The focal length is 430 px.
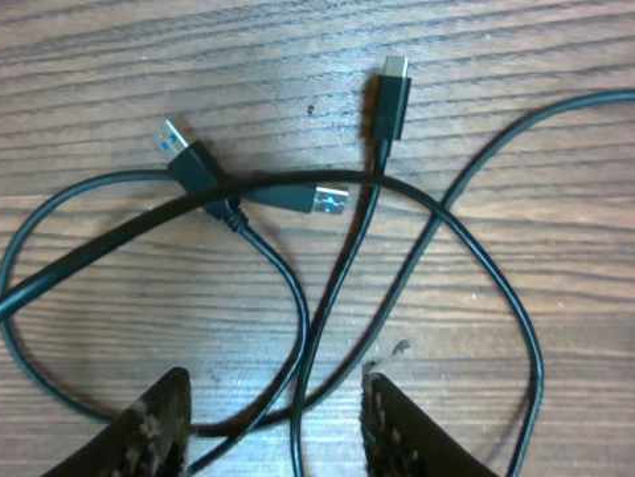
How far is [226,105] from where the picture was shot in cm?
16.8

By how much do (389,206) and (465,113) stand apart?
48 millimetres

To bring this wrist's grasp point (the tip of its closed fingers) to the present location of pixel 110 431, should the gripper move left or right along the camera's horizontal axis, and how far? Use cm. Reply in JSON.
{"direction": "left", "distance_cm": 2.2}

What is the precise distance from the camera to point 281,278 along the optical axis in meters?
0.18

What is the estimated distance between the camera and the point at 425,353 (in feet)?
0.66

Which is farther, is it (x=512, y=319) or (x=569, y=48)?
(x=512, y=319)

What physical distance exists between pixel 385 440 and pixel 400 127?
0.406 ft

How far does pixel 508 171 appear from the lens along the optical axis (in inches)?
7.38

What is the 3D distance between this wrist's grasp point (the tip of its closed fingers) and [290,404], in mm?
112

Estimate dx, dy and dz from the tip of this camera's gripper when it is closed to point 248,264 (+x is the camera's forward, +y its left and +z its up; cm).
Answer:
(8.7, 2.1, 2.3)

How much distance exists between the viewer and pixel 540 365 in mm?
206

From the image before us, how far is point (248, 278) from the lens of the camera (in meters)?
0.18

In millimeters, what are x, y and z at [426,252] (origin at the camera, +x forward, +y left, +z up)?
(190, -47, -6)

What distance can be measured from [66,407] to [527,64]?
0.25 meters

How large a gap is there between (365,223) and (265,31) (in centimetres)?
8.5

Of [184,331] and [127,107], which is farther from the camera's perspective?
[184,331]

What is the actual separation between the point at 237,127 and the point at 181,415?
11.7 cm

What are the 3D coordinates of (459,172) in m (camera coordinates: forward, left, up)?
(0.185, -0.059, 0.027)

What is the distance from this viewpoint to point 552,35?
0.585 ft

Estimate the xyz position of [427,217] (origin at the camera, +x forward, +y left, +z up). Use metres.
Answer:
(0.188, -0.046, 0.009)

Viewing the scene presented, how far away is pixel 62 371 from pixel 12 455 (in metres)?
0.05

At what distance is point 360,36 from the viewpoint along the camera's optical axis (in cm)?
16.9

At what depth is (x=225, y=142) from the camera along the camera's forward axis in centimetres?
17.1

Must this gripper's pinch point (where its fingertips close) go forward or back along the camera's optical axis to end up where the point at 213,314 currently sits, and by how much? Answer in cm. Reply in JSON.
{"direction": "forward", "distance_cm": 9.0}
